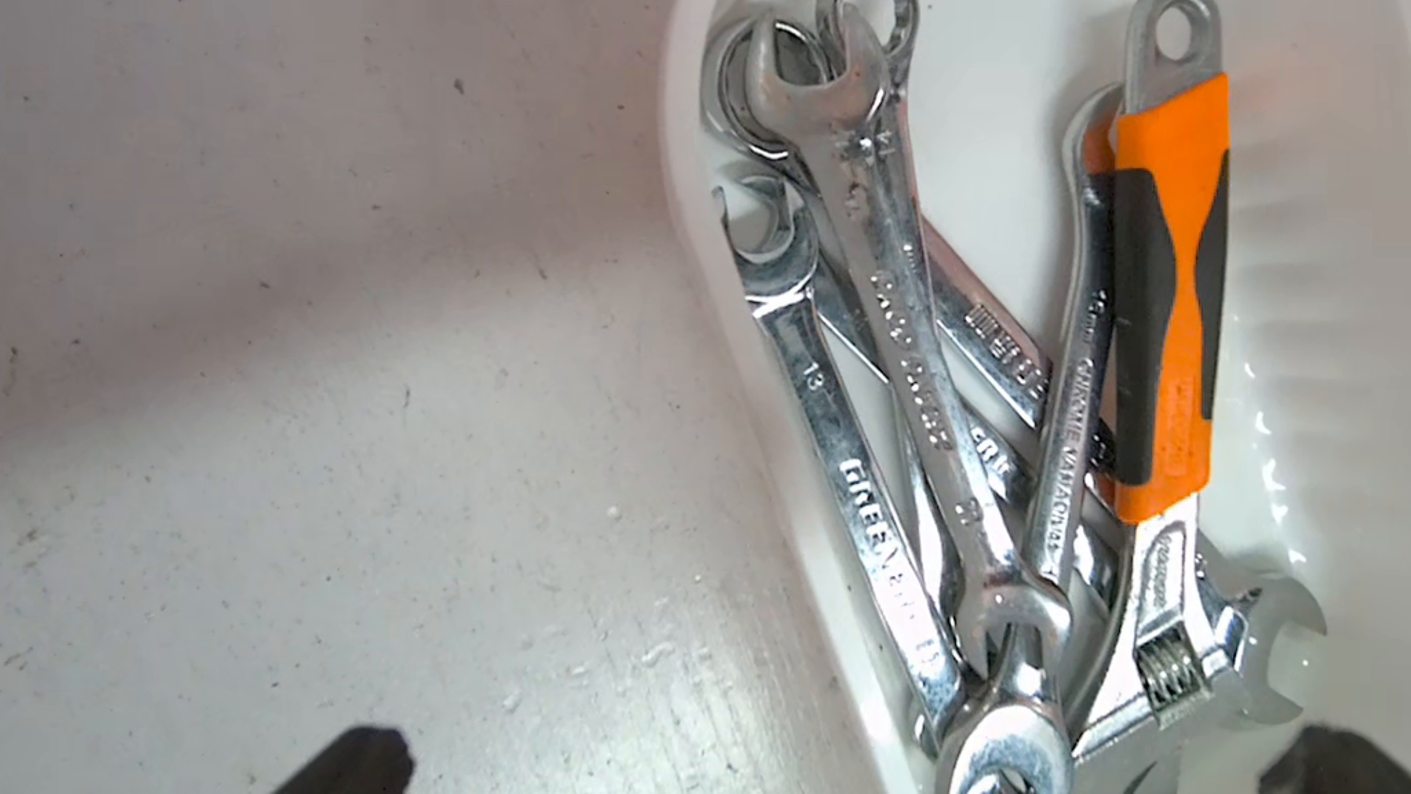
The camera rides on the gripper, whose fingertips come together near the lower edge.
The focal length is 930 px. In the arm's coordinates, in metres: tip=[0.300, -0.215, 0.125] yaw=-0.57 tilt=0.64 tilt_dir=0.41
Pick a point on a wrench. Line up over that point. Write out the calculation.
Wrench: pixel (838, 117)
Spot straight below the gripper: (647, 540)
Gap right in the image ≈ 0.037 m
Gap up in the image ≈ 0.084 m
Image right, in the arm's axes = (cos(yaw), sin(yaw)) = (cos(-0.57), sin(-0.57)) = (0.842, -0.540)
Image up, in the arm's axes = (-sin(yaw), cos(yaw)) = (0.540, 0.842)
Move = gap right * image right + gap up * image up = 0.037 * (0.842, -0.540) + 0.084 * (0.540, 0.842) = (0.077, 0.051) m
New position = tip + move = (0.300, -0.215) + (0.077, 0.051) = (0.377, -0.164) m
Length of the move = sqrt(0.077^2 + 0.051^2) = 0.092 m
Lined up before moving (within 0.02 m)? 0.092 >= 0.02, so no
